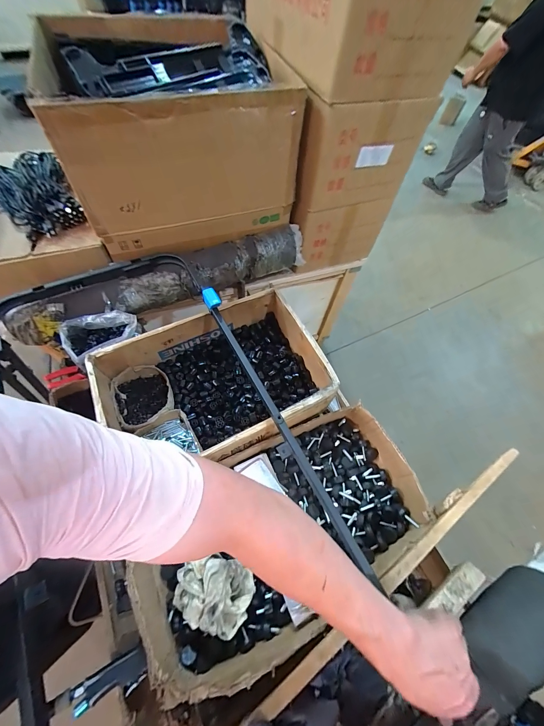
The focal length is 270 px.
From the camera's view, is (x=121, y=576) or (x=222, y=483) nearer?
(x=222, y=483)

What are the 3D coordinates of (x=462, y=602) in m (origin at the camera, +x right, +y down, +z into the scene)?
(0.355, 0.445, 0.512)

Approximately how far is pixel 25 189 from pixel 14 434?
3.239 feet

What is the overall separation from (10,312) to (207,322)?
1.561ft

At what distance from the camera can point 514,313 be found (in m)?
1.847

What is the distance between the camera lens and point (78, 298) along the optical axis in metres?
0.722

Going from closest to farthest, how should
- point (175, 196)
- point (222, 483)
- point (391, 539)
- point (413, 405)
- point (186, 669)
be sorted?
point (222, 483) < point (186, 669) < point (391, 539) < point (175, 196) < point (413, 405)

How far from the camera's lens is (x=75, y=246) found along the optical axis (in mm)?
754

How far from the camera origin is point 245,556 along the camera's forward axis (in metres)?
0.304

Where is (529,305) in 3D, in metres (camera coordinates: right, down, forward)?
(1.817, -0.403, 1.938)

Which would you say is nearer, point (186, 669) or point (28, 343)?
point (186, 669)

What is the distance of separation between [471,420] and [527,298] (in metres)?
1.060

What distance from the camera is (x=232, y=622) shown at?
51.4 cm

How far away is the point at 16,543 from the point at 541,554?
2.792ft

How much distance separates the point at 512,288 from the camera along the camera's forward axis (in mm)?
2014

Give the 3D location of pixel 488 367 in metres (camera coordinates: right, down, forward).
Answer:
(1.312, 0.029, 1.664)

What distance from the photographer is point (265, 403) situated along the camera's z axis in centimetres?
58.7

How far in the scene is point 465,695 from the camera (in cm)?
31.7

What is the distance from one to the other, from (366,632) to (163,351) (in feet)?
2.289

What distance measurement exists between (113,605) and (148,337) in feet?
1.950

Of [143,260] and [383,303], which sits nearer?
[143,260]

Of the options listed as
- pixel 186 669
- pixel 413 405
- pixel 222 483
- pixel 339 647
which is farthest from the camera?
pixel 413 405

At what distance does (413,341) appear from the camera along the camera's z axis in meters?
1.817
